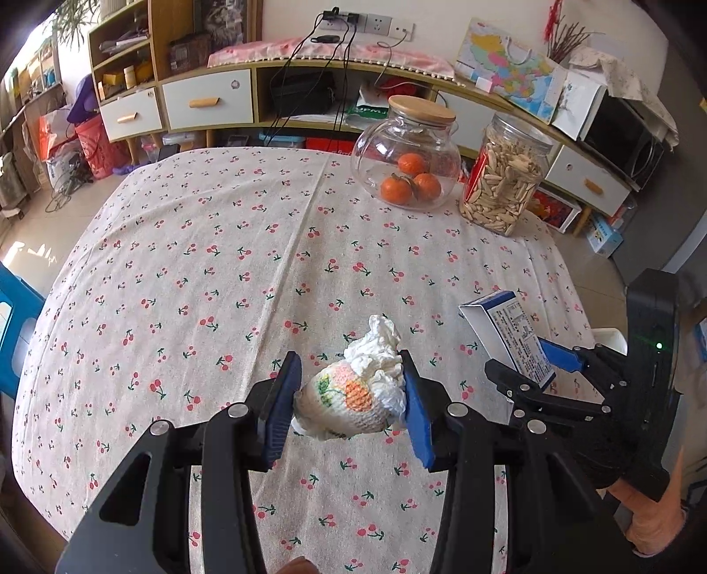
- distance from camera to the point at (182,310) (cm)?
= 21.9
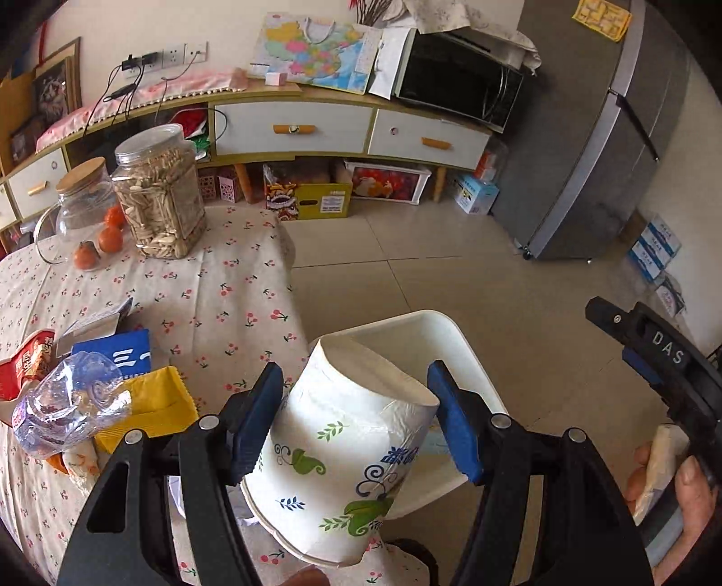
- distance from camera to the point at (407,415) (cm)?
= 7.8
